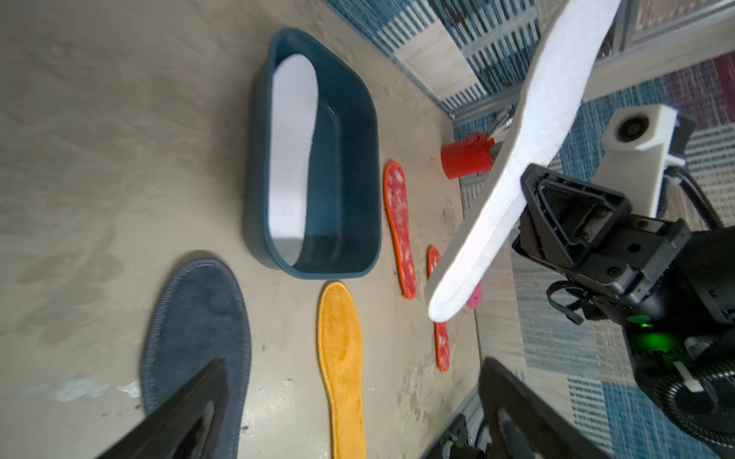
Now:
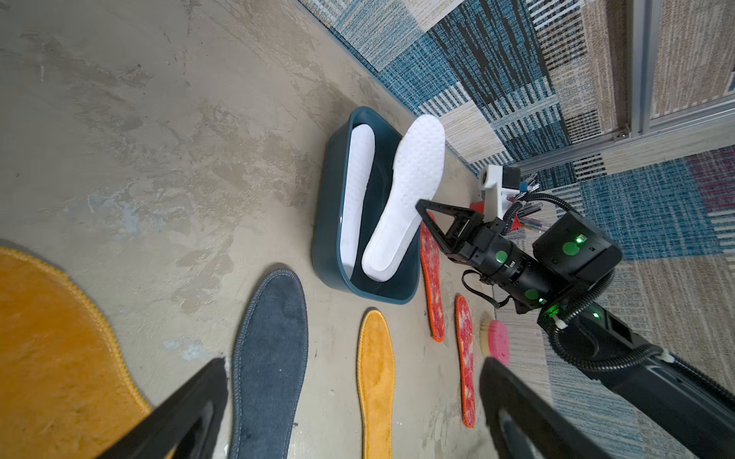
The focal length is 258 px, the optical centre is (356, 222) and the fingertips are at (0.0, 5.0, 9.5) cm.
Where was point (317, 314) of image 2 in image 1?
[260, 302]
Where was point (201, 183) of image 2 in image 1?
[43, 158]
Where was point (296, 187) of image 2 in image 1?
[211, 149]
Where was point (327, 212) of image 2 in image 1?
[256, 177]
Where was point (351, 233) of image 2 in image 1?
[296, 200]
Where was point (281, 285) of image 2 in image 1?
[202, 279]
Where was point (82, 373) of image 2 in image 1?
out of view
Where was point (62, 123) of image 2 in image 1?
out of view
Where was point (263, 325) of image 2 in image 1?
[181, 333]
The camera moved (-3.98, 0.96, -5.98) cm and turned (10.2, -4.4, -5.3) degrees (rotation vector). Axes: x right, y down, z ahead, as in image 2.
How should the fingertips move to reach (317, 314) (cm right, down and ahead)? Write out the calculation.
In image 1: (260, 302)
Lens distortion: small
Without the rotation = (260, 302) rotated by (-10.2, 4.4, 5.3) degrees = (267, 344)
Shift in x = 267 - 317 = -50 px
Pixels from centre = 267 - 356 = -89 px
Depth = (focal length * move right - pixels from centre * move ahead) / shift = (258 * (-3.98) - (-89) * (-5.98)) / (-50) = (-1026.84 - 532.22) / (-50) = -1559.06 / (-50) = 31.2 cm
Right of the camera: about -4.7 cm
Down from the camera: about 10.5 cm
From the fingertips = (right, down, depth) - fingertips = (-4.7, 10.5, 31.2) - (0.0, 5.0, 9.5) = (-4.7, 5.5, 21.7) cm
Between the fingers? no
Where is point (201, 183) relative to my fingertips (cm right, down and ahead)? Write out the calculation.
In image 1: (43, 158)
Lens distortion: small
Without the rotation = (43, 158) rotated by (-10.2, 4.4, 5.3) degrees = (101, 184)
Shift in x = 101 - 201 = -100 px
Pixels from centre = 101 - 356 = -255 px
Depth = (focal length * move right - pixels from centre * move ahead) / shift = (258 * (-3.98) - (-255) * (-5.98)) / (-100) = (-1026.84 - 1524.9) / (-100) = -2551.74 / (-100) = 25.5 cm
Right of the camera: about -15.2 cm
Down from the camera: about -3.7 cm
From the fingertips = (right, down, depth) - fingertips = (-15.2, -3.7, 25.5) - (0.0, 5.0, 9.5) = (-15.2, -8.7, 16.0) cm
Between the fingers? no
